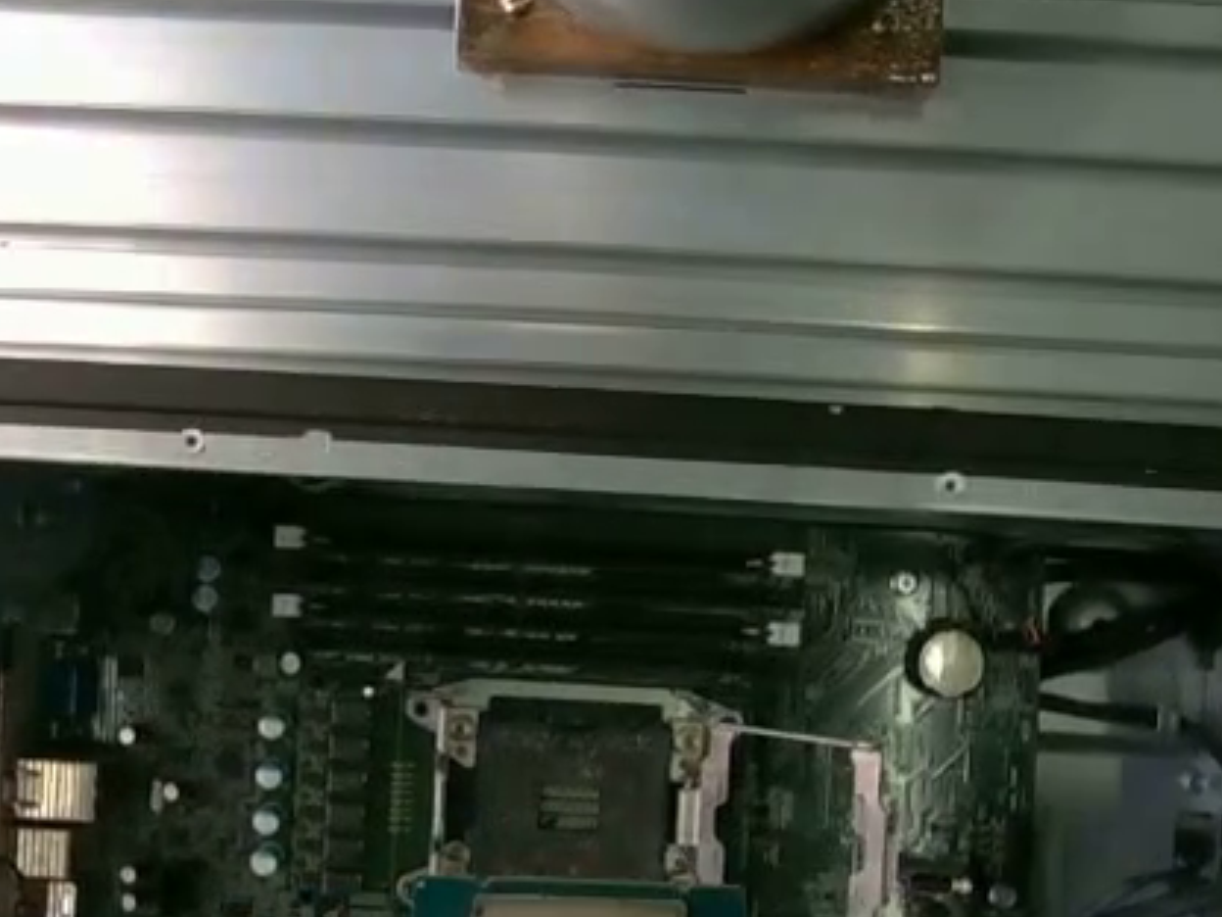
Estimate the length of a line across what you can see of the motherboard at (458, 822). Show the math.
Real size ≈ 30.0 cm
Edges: (17, 814), (1025, 834)
Apparent size = √((1025 - 17)² + (834 - 814)²) = 1008 px
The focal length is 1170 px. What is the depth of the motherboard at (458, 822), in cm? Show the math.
Distance = focal length × real size / apparent size = 1170 × 30.0 / 1008 = 34.8 cm
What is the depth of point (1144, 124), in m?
0.385
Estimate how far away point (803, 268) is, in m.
0.385
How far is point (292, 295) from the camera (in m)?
0.385
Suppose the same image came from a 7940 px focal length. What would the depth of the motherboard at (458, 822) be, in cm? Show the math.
Distance = focal length × real size / apparent size = 7940 × 30.0 / 1008 = 236.3 cm
